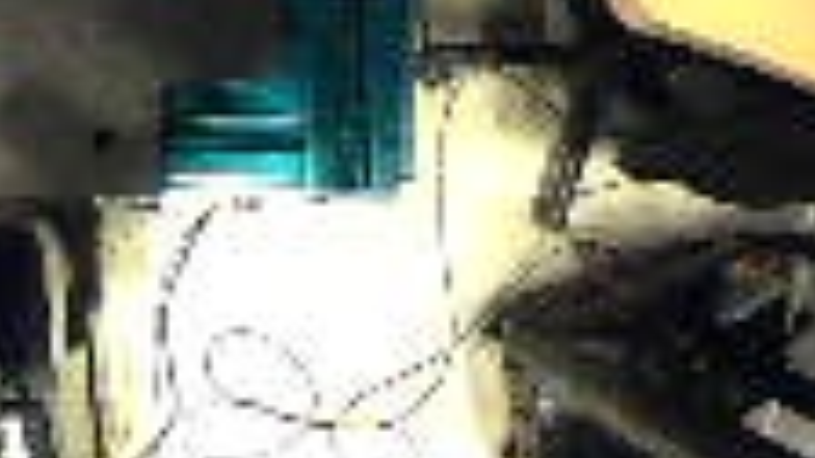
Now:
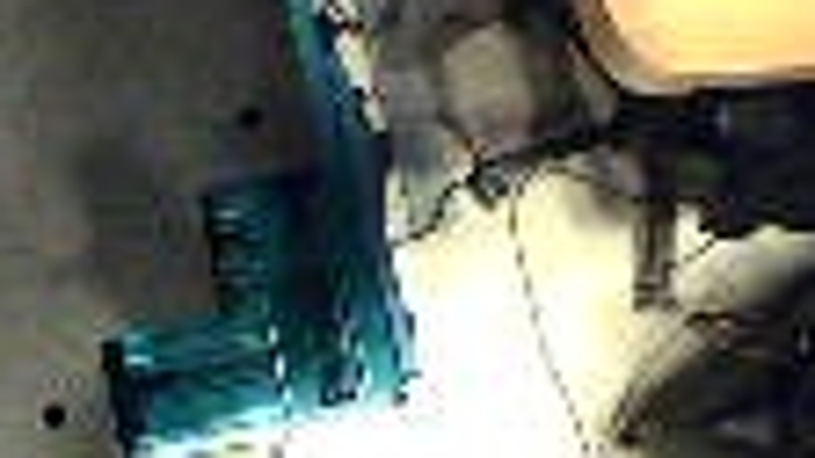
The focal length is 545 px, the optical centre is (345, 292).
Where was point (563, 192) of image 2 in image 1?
[498, 94]
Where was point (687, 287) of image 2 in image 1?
[580, 215]
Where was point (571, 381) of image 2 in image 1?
[456, 265]
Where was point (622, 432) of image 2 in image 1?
[490, 323]
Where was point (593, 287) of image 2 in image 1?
[498, 186]
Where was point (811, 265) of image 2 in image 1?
[694, 232]
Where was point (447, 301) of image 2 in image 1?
hidden
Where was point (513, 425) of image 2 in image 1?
[395, 291]
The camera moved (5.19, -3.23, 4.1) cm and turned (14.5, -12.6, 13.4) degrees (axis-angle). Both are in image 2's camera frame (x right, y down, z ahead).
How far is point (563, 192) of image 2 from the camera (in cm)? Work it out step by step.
In image 1: (498, 94)
Lens distortion: too large to triangulate
Depth by eye ≈ 102.5 cm
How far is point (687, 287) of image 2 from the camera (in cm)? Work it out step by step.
In image 1: (580, 215)
Lens distortion: too large to triangulate
Depth by eye ≈ 100.5 cm
